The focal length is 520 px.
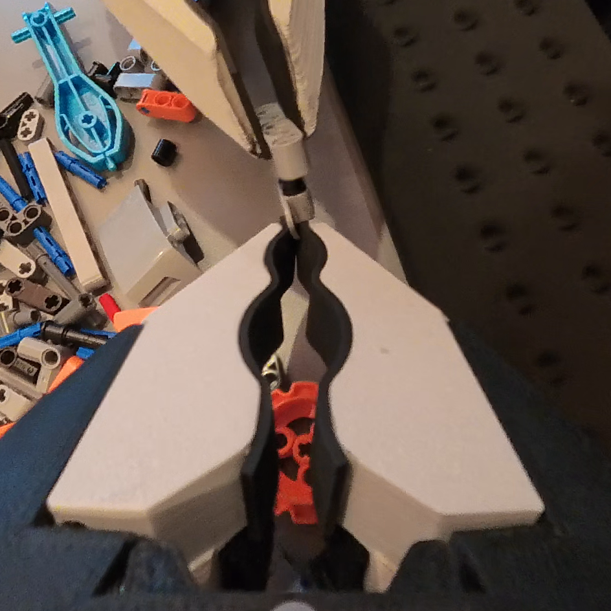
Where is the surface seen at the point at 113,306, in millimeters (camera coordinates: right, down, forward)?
(-68, 0, 184)

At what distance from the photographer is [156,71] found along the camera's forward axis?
0.20 meters

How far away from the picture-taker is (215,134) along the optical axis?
20.6cm

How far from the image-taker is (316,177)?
0.20 m

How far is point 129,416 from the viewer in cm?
7.7

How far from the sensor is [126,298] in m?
0.19

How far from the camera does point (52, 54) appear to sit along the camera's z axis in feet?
0.69

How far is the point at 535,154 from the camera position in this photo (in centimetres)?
17.3

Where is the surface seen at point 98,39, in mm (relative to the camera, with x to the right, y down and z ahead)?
(-93, -120, 226)

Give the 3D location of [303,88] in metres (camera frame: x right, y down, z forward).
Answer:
(0.000, -0.048, 0.113)

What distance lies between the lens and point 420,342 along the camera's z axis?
9.1 centimetres

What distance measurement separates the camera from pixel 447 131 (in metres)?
0.18
